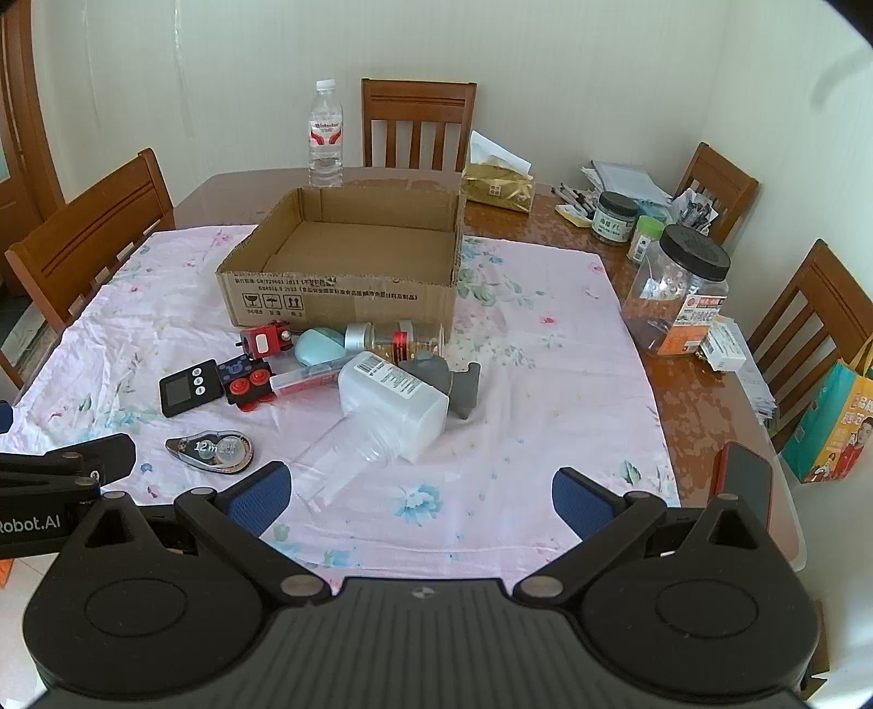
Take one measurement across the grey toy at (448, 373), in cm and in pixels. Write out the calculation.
True size ≈ 6.0 cm
Opposite edges: (424, 352), (477, 397)
Size in the image = sqrt((477 - 424)^2 + (397 - 352)^2) = 70 px
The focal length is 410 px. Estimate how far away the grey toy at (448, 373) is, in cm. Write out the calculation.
Distance from the camera = focal length * true size / size in the image = 410 * 6.0 / 70 = 35.1 cm
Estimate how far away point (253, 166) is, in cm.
137.2
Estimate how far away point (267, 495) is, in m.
0.113
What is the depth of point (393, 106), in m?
1.164
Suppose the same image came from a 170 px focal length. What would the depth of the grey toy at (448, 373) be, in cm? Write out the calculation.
Distance from the camera = focal length * true size / size in the image = 170 * 6.0 / 70 = 14.6 cm
